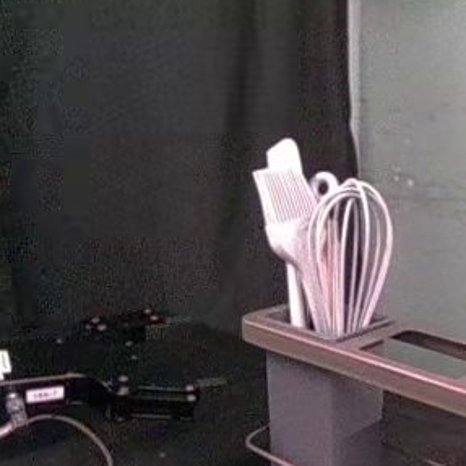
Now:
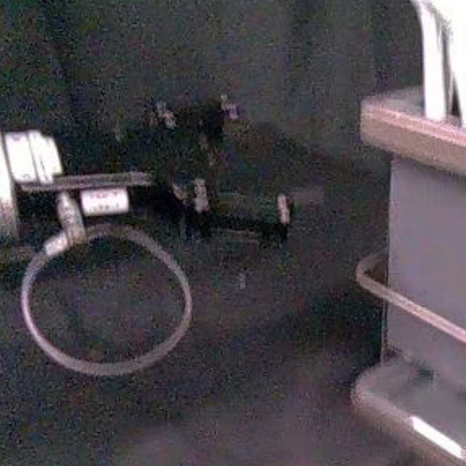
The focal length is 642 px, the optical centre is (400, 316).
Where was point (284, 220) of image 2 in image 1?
[191, 404]
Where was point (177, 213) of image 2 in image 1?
[105, 400]
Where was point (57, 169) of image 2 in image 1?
[8, 369]
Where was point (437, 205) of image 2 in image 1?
[300, 385]
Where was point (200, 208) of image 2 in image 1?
[125, 394]
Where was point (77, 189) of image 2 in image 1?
[22, 383]
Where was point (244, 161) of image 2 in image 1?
[173, 347]
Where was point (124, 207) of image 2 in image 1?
[60, 396]
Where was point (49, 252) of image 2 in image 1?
out of view
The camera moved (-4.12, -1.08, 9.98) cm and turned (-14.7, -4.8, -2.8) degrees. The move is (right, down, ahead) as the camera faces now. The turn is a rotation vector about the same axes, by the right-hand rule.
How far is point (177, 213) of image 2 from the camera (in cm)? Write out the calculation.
Same point in image 1: (105, 400)
Lens distortion: small
Corrected for the turn = (105, 400) rotated by (14.7, 4.8, 2.8) degrees = (168, 221)
Parallax in x = 168 - 177 = -9 px, too small to triangulate
Depth ≈ 32.6 cm
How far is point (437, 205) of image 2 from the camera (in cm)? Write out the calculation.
Same point in image 1: (300, 385)
Lens distortion: small
Corrected for the turn = (300, 385) rotated by (14.7, 4.8, 2.8) degrees = (355, 216)
Parallax in x = 355 - 437 = -82 px
Pixels from centre = 355 - 400 = -45 px
Depth = (focal length * move right - pixels from centre * move ahead) / parallax = (642 * (-4.12) - (-45) * 9.98) / (-82) = (-2645.04 - (-449.1)) / (-82) = -2195.94 / (-82) = 26.8 cm
